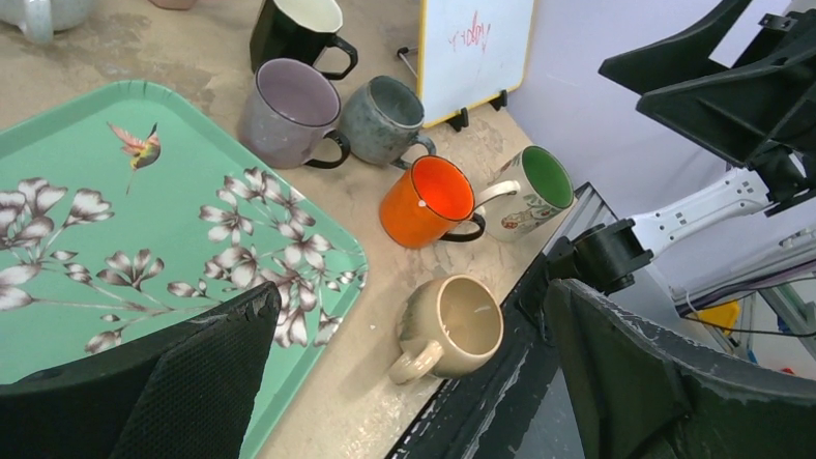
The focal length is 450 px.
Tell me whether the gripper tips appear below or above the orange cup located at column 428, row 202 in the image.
below
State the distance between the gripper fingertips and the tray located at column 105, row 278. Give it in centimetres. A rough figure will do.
33 cm
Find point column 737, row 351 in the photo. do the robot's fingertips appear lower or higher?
higher
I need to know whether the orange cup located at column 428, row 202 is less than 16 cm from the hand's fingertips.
no
